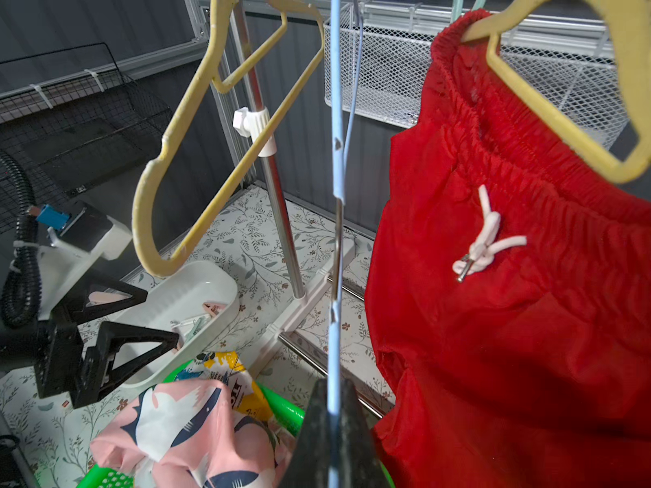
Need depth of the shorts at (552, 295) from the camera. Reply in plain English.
The distance from the camera to the shorts at (552, 295) is 13.0 centimeters.
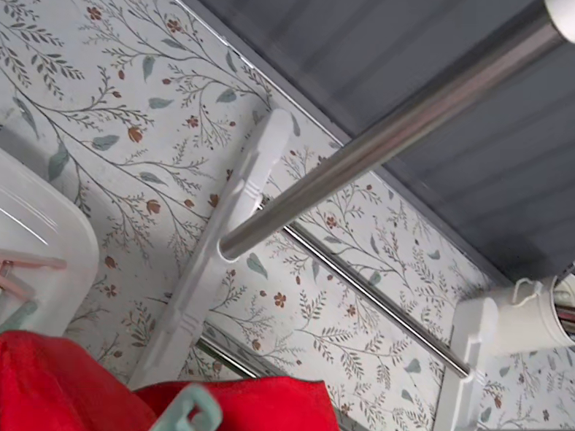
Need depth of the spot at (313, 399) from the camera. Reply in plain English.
The distance from the camera to the spot at (313, 399) is 31.6 centimeters.
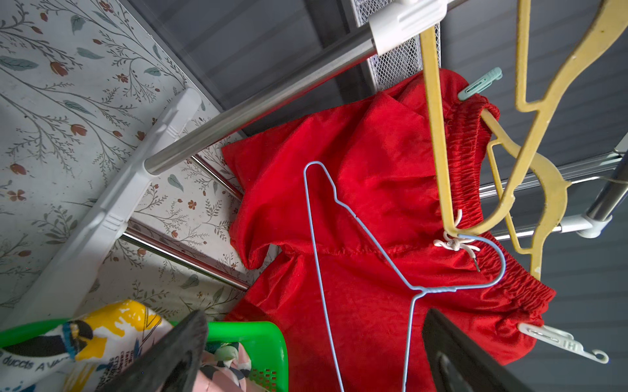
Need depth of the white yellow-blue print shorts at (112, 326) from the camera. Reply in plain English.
The distance from the camera to the white yellow-blue print shorts at (112, 326) is 16.1 centimeters.
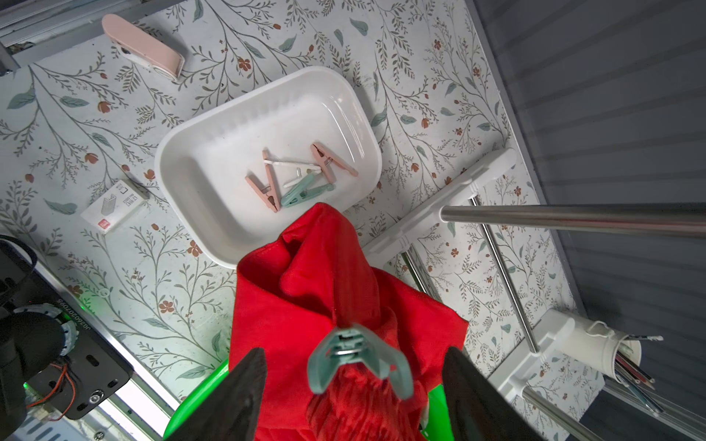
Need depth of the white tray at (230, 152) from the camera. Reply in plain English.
The distance from the camera to the white tray at (230, 152) is 32.4 centimeters.
